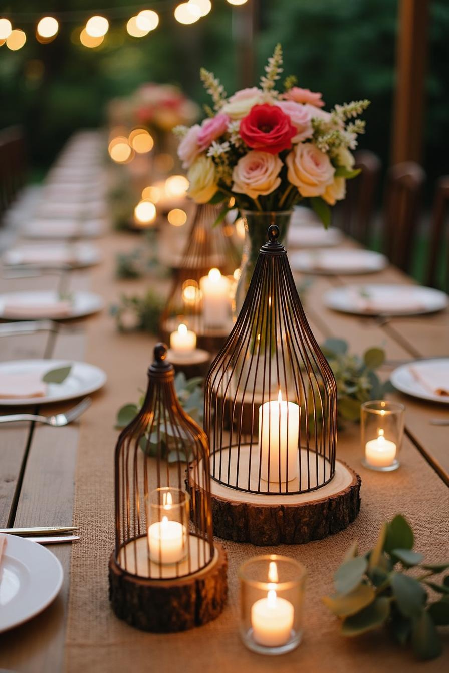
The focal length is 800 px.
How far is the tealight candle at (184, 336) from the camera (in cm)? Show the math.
Edges: (183, 323), (183, 353)
Actual span ≈ 6.3 cm
Apparent span = 353 - 323 = 30 px
Depth = focal length × actual span / apparent span = 800 × 6.3 / 30 = 168.0 cm
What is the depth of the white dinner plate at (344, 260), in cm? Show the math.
Edges: (290, 263), (386, 260)
Actual span ≈ 34.5 cm
Apparent span = √((386 - 290)² + (263 - 260)²) = 96 px
Depth = focal length × actual span / apparent span = 800 × 34.5 / 96 = 287.5 cm
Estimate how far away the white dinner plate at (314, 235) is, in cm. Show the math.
Edges: (287, 237), (342, 236)
Actual span ≈ 23.3 cm
Apparent span = √((342 - 287)² + (237 - 236)²) = 55 px
Depth = focal length × actual span / apparent span = 800 × 23.3 / 55 = 338.9 cm
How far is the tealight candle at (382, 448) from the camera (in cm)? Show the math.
Edges: (381, 428), (381, 468)
Actual span ≈ 6.5 cm
Apparent span = 468 - 428 = 40 px
Depth = focal length × actual span / apparent span = 800 × 6.5 / 40 = 130.0 cm
